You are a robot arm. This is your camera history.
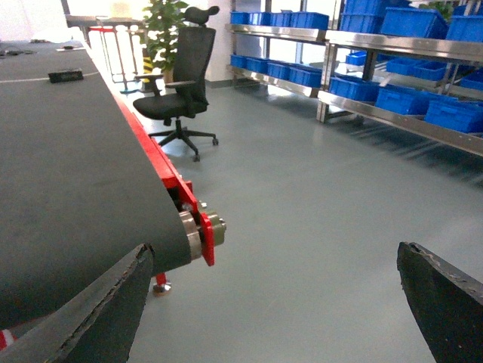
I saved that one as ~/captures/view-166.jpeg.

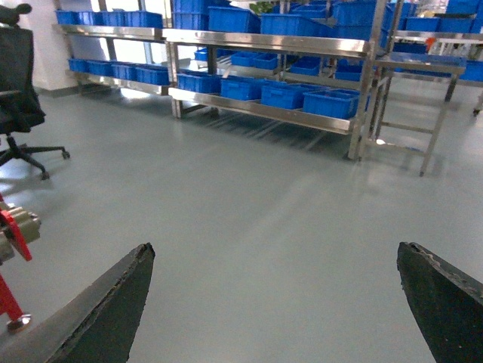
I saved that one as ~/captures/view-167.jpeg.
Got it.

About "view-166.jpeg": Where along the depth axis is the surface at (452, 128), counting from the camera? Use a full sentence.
The camera depth at the surface at (452, 128) is 215.6 cm.

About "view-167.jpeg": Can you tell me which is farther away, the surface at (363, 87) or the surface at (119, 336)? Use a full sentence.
Given the surface at (363, 87) and the surface at (119, 336), the farther one from the lens is the surface at (363, 87).

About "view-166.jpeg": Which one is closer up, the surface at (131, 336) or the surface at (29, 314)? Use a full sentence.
When the surface at (131, 336) and the surface at (29, 314) are compared by distance to the camera, the closer is the surface at (131, 336).

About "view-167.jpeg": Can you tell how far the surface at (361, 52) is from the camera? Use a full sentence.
The surface at (361, 52) appears at a camera distance of 206.2 cm.

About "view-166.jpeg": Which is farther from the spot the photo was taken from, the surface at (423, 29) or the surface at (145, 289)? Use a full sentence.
Ranking the surface at (423, 29) and the surface at (145, 289) by depth, the farther comes out as the surface at (423, 29).

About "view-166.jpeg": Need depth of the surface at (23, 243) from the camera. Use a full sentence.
Along the camera's viewing axis, the surface at (23, 243) is 43.4 cm out.

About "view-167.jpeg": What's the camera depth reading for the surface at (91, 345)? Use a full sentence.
Measured from the camera, the surface at (91, 345) is 6.7 cm away.

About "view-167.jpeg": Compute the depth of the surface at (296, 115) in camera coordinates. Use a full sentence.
In camera coordinates, the surface at (296, 115) has a depth of 245.6 cm.

